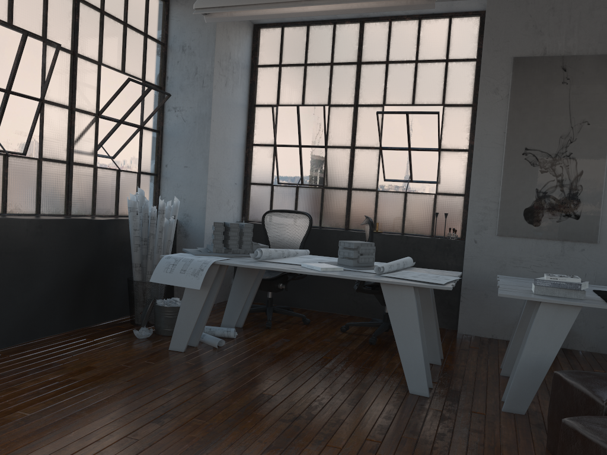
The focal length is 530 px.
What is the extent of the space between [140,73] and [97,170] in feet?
3.73

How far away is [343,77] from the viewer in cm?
572

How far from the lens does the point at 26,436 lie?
2.36 meters

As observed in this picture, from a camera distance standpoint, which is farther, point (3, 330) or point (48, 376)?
point (3, 330)

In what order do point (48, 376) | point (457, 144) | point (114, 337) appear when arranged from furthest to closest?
point (457, 144) > point (114, 337) > point (48, 376)

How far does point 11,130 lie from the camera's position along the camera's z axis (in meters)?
3.97

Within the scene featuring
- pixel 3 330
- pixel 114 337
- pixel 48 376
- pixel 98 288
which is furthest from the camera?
pixel 98 288

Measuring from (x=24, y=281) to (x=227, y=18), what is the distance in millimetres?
2553

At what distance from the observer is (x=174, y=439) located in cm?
243

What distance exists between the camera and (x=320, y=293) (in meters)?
5.73

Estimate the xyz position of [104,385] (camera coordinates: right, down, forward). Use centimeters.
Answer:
(-116, 83, 306)

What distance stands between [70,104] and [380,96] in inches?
120

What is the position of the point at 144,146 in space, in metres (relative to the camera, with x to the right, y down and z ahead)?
(-1.61, -0.97, 5.32)

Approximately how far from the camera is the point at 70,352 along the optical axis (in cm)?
365

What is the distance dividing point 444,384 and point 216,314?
8.13 feet

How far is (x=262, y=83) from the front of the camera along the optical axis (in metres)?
6.05

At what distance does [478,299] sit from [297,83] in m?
3.04

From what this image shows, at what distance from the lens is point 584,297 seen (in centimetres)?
302

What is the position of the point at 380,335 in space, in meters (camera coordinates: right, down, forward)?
(0.70, 0.85, 4.78)

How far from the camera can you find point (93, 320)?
14.6ft

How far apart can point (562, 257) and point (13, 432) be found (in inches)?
174

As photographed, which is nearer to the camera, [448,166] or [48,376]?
[48,376]

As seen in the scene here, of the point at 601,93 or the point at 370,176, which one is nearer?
the point at 601,93
